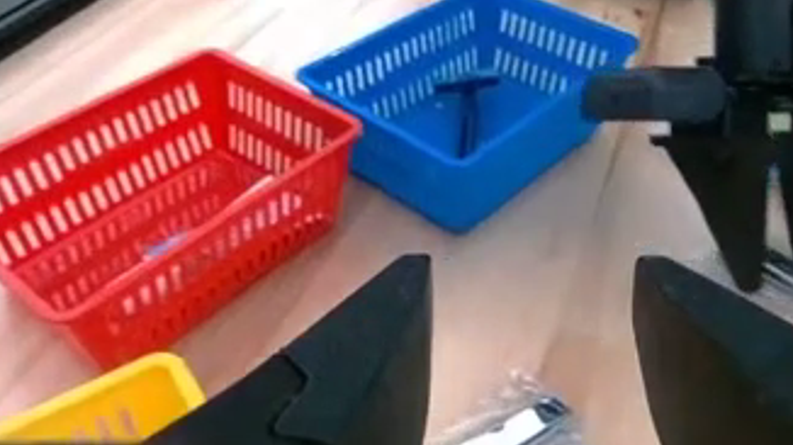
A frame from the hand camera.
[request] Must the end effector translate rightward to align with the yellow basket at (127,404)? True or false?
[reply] False
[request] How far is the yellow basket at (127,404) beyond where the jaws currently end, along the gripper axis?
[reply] Approx. 10.8 centimeters.
